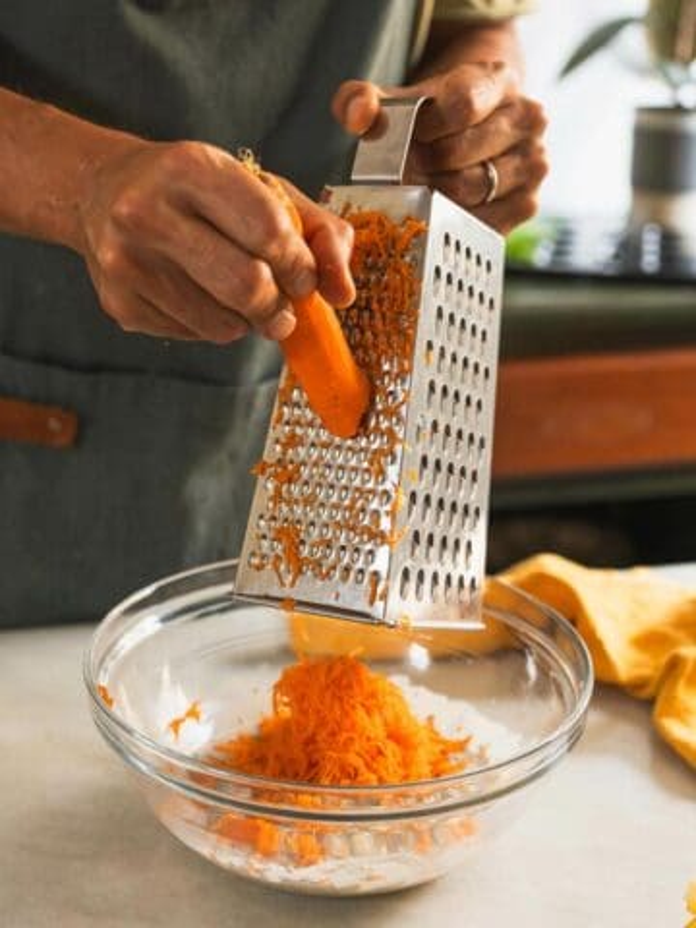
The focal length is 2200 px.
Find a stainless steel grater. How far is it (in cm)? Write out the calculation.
Location: (422, 424)
Edges: (356, 617), (422, 99)
Apparent span = sqrt((422 - 356)^2 + (617 - 99)^2) = 522 px
Actual span: about 23.2 cm
Depth = focal length * actual span / apparent span = 2200 * 23.2 / 522 = 97.8 cm
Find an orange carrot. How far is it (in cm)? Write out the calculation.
Location: (323, 352)
Edges: (271, 174), (348, 437)
Apparent span = sqrt((348 - 271)^2 + (437 - 174)^2) = 274 px
Actual span: about 11.5 cm
Depth = focal length * actual span / apparent span = 2200 * 11.5 / 274 = 92.3 cm
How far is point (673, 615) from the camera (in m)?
1.173
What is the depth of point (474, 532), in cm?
101.1
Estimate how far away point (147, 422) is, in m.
1.263
